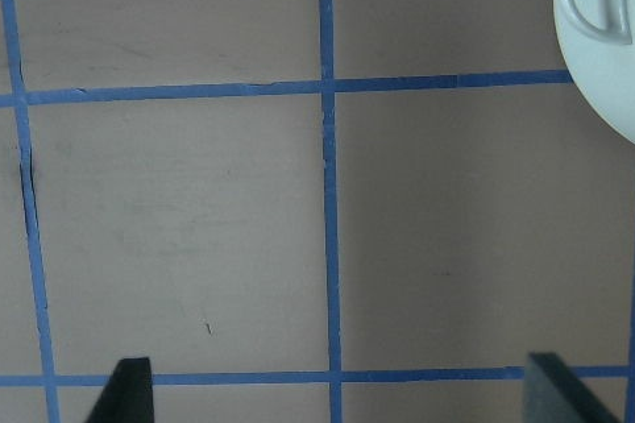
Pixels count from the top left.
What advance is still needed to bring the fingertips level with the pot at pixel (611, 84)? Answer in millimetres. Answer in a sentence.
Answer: The along-axis distance from the fingertips to the pot at pixel (611, 84) works out to 222 millimeters.
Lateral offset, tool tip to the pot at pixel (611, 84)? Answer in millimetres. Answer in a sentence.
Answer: The lateral shift required before the jaws line up with the pot at pixel (611, 84) is 188 millimeters to the right.
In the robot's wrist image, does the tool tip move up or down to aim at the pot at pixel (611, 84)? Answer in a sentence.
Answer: In the gripper's camera frame, the direction toward the pot at pixel (611, 84) is up.
